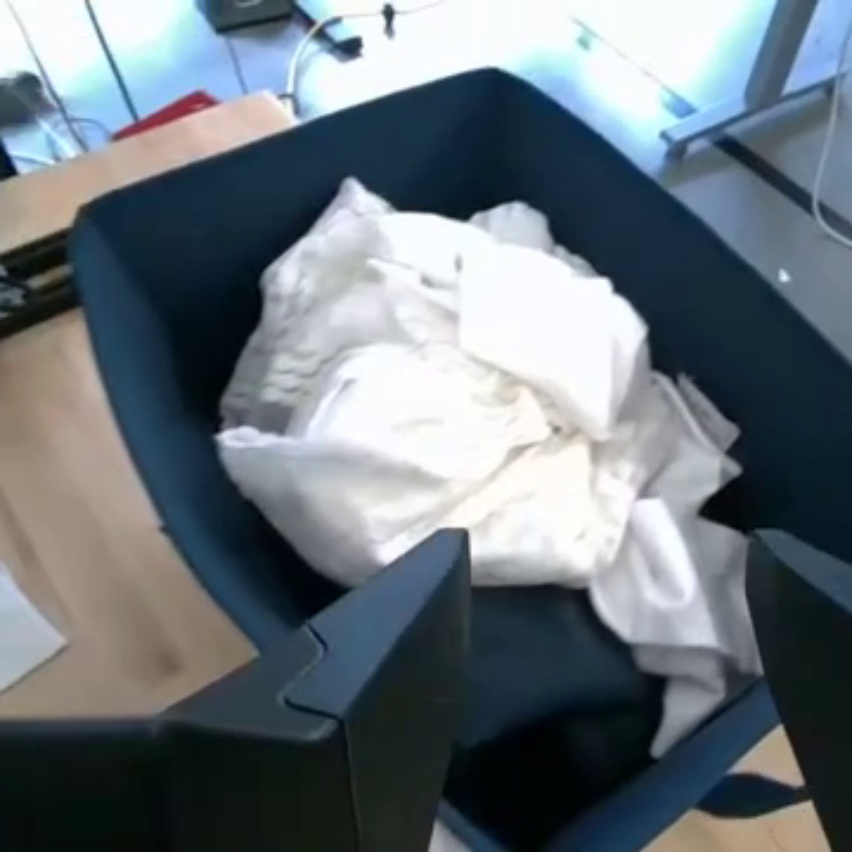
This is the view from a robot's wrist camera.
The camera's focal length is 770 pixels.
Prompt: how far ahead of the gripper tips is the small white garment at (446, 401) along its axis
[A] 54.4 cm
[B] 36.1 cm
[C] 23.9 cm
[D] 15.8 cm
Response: C

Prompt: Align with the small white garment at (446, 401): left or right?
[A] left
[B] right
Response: A

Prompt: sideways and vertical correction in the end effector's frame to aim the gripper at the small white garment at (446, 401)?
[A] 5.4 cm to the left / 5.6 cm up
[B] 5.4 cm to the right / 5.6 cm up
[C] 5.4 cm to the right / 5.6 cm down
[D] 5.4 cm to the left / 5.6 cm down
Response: D

